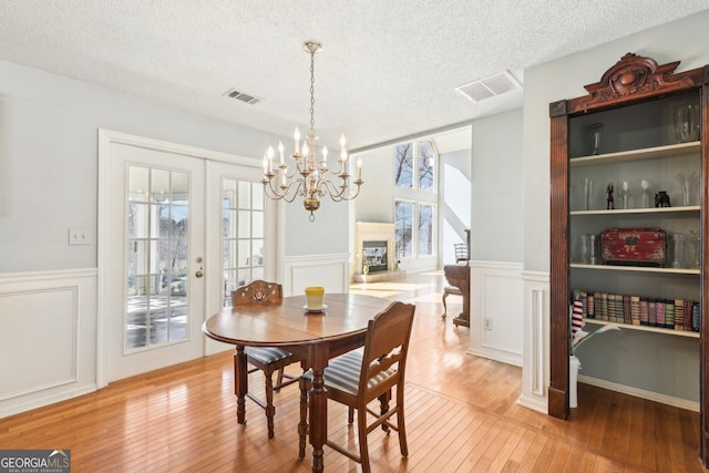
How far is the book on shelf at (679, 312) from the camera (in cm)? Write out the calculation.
Endpoints: (679, 299), (679, 330)
True span ≈ 20.1 cm
Span in the image = 330 - 299 = 31 px
Focal length ≈ 340 px
Depth = focal length * true span / span in the image = 340 * 20.1 / 31 = 220.5 cm
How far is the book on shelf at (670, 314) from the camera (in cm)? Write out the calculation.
Endpoints: (669, 299), (669, 328)
True span ≈ 18.7 cm
Span in the image = 328 - 299 = 29 px
Depth = focal length * true span / span in the image = 340 * 18.7 / 29 = 219.2 cm
